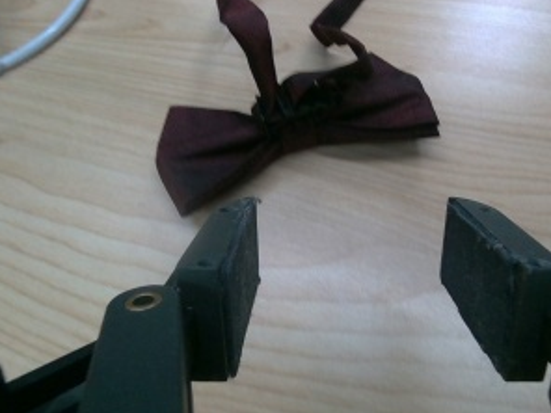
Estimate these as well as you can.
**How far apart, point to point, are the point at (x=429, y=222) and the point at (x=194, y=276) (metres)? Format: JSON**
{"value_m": 0.116}

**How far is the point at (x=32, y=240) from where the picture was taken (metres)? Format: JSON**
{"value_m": 0.188}

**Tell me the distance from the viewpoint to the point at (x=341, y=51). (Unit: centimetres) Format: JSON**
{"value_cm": 20.8}

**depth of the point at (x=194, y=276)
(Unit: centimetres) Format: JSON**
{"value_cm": 7.3}

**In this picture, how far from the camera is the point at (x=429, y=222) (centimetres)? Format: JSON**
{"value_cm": 16.0}

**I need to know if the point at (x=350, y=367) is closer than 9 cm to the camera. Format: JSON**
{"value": false}

